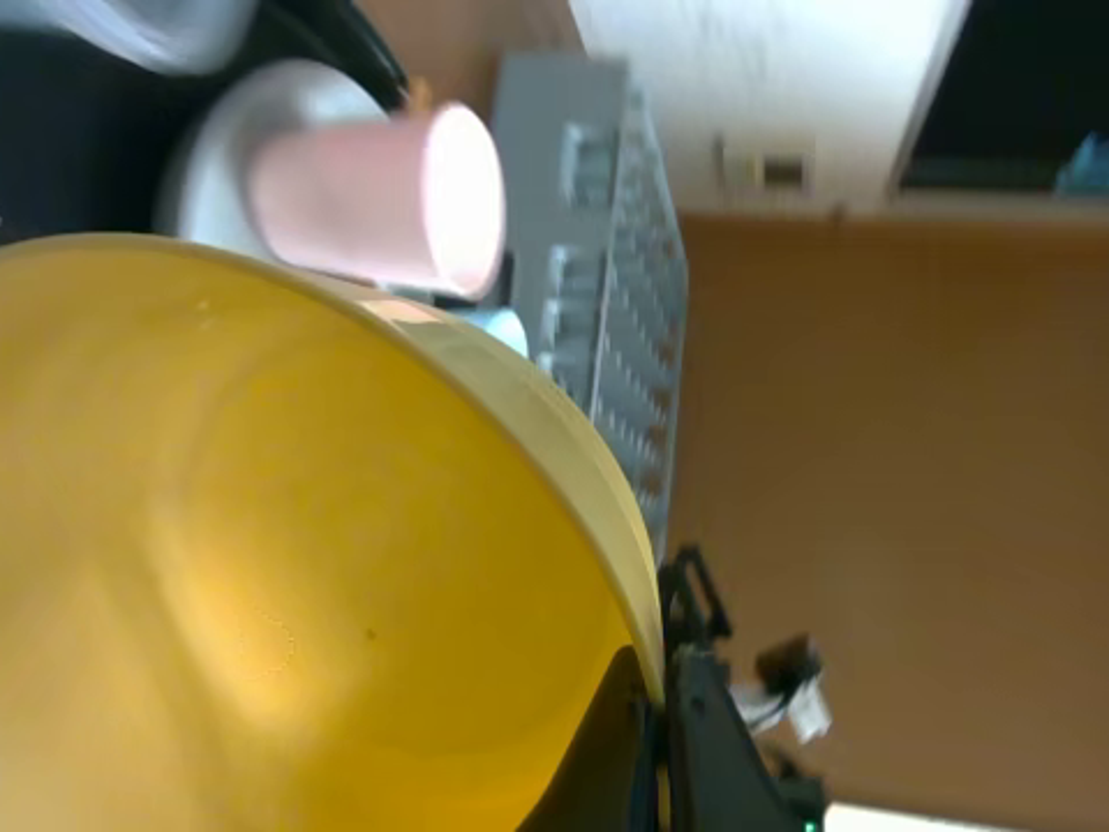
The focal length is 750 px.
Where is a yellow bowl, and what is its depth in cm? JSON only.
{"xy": [294, 588], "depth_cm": 14.1}
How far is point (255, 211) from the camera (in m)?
0.307
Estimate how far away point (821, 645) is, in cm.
100.6
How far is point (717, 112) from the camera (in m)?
0.911
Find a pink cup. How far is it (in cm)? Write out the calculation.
Position in the image: (377, 195)
Endpoints: (250, 201), (502, 201)
Size in the image = 502 - 250 = 252 px
Real size ≈ 10.2 cm
Depth = focal length * real size / size in the image = 750 * 10.2 / 252 = 30.4 cm
